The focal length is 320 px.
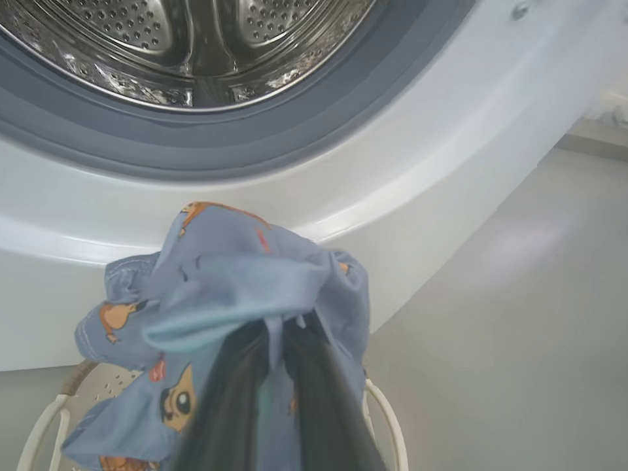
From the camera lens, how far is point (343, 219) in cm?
27.5

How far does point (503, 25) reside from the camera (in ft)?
0.578

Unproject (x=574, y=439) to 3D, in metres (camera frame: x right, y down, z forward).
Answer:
(0.383, 0.301, 0.497)

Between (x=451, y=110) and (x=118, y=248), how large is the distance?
25.7cm

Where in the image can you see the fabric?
(233, 275)

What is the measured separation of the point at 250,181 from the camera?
0.759 ft

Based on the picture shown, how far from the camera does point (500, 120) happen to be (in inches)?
8.88

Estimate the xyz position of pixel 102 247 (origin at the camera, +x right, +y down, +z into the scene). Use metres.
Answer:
(-0.162, 0.010, 0.233)

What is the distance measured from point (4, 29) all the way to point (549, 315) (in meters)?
0.861

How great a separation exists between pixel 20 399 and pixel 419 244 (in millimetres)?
477

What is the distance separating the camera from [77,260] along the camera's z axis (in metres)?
0.227

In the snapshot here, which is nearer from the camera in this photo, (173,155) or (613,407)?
(173,155)

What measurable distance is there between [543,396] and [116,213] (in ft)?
2.140

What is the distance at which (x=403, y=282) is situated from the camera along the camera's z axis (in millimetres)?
343

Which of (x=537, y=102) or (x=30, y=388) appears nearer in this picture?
(x=537, y=102)

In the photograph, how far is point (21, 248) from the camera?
205 millimetres

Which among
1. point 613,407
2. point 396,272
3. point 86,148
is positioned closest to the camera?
point 86,148

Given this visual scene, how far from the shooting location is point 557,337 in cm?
62.9
